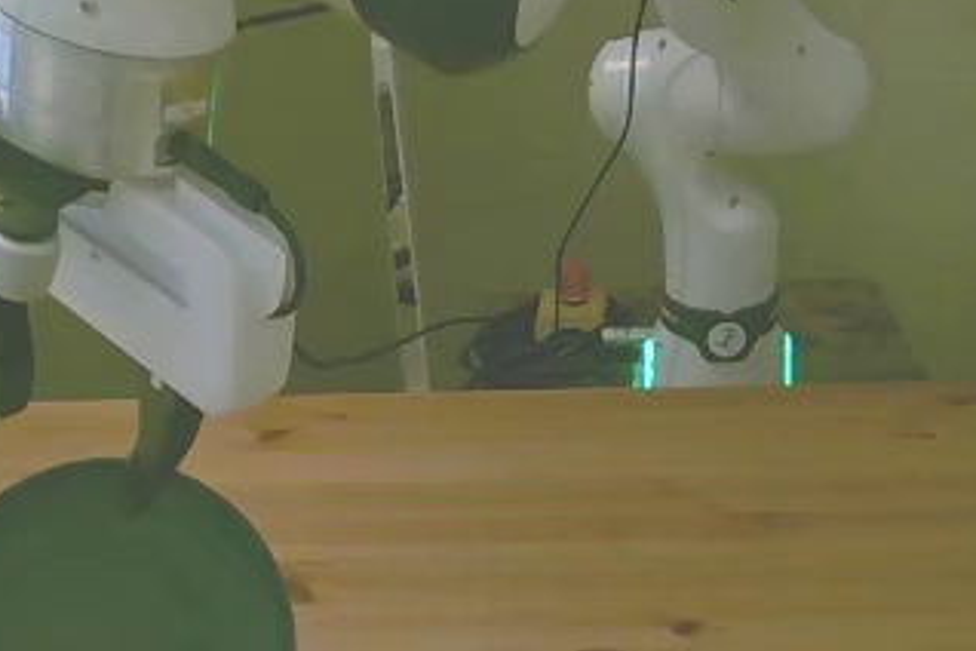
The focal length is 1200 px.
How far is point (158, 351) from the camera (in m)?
0.47
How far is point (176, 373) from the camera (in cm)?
47.0
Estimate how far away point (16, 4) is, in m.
0.40
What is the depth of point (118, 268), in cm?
46.4
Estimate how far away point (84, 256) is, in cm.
47.2
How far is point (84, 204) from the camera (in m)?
0.46
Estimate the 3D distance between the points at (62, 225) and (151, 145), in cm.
6.6
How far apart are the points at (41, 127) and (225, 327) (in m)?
0.09
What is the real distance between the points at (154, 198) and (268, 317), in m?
0.06
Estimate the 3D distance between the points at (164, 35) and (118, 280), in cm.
10.2
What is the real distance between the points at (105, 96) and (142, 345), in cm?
10.1
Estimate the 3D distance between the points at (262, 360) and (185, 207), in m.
0.06
